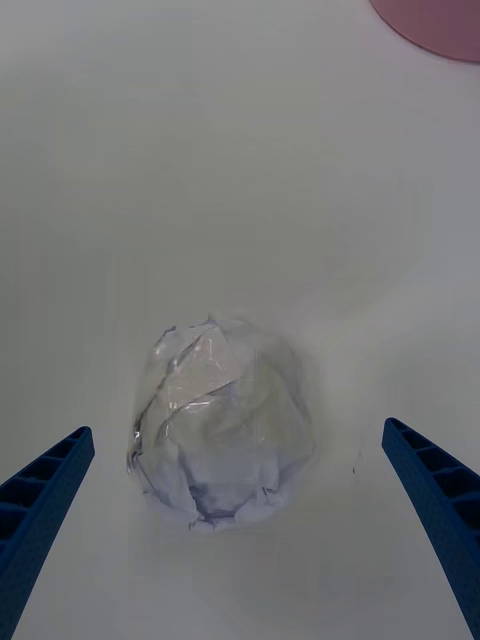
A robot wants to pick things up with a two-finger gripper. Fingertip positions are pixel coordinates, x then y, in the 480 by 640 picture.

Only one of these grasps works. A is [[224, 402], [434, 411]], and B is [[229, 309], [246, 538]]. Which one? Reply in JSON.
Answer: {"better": "B", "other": "finger_hits_object"}

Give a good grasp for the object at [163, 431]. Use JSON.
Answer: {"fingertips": [[168, 317], [278, 526]]}

